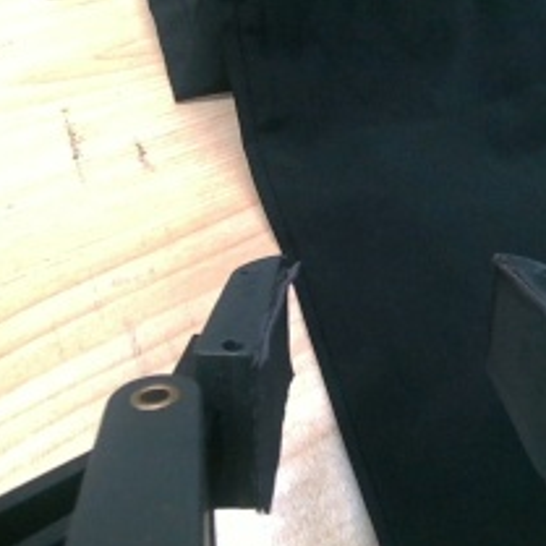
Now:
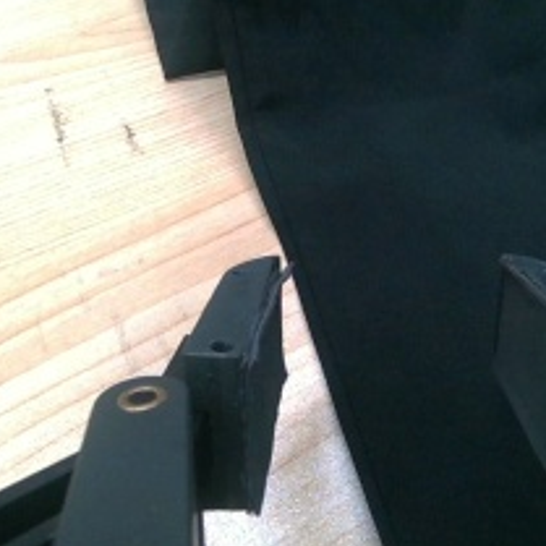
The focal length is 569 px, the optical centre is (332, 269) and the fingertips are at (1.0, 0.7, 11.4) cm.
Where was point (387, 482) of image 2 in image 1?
[382, 477]
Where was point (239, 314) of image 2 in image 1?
[248, 314]
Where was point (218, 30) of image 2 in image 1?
[225, 55]
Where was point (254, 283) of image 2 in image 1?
[262, 283]
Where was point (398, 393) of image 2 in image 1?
[391, 395]
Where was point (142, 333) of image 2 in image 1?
[152, 338]
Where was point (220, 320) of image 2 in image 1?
[230, 319]
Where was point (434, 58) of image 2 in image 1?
[429, 83]
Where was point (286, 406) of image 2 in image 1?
[290, 405]
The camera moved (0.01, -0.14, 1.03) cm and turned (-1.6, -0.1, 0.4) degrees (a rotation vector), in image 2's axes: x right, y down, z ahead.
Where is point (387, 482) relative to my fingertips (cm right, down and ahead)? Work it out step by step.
Match in image 1: (382, 477)
Lens distortion: small
With the camera's turn undone = (382, 477) rotated by (1.6, 0.1, -0.4) degrees = (384, 459)
Parallax in y = 459 - 482 = -23 px
Pixels from centre = 459 - 269 = 190 px
Depth = (focal length · move down - pixels from centre · move ahead) / parallax = (569 · (-0.14) - 190 · 1.03) / (-23) = (-79.66 - 195.7) / (-23) = -275.36 / (-23) = 12.0 cm
Right of the camera = (x - centre x) · depth / focal length = (387 - 332) · 12.0 / 569 = 1.2 cm
Down from the camera = (y - centre y) · depth / focal length = (482 - 269) · 12.0 / 569 = 4.5 cm
From the fingertips = (right, down, depth) - fingertips = (1.2, 4.5, 12.0) - (1.0, 0.7, 11.4) = (0.2, 3.8, 0.6) cm
Between the fingers? no
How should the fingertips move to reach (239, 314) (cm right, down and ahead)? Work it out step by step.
Match in image 1: (248, 314)
Lens distortion: small
With the camera's turn undone = (248, 314) rotated by (1.6, 0.1, -0.4) degrees = (249, 299)
Parallax in y = 299 - 314 = -15 px
Pixels from centre = 299 - 269 = 30 px
Depth = (focal length · move down - pixels from centre · move ahead) / parallax = (569 · (-0.14) - 30 · 1.03) / (-15) = (-79.66 - 30.9) / (-15) = -110.56 / (-15) = 7.4 cm
Right of the camera = (x - centre x) · depth / focal length = (239 - 332) · 7.4 / 569 = -1.2 cm
Down from the camera = (y - centre y) · depth / focal length = (314 - 269) · 7.4 / 569 = 0.6 cm
From the fingertips = (right, down, depth) - fingertips = (-1.2, 0.6, 7.4) - (1.0, 0.7, 11.4) = (-2.2, -0.1, -4.0) cm
Between the fingers? maybe
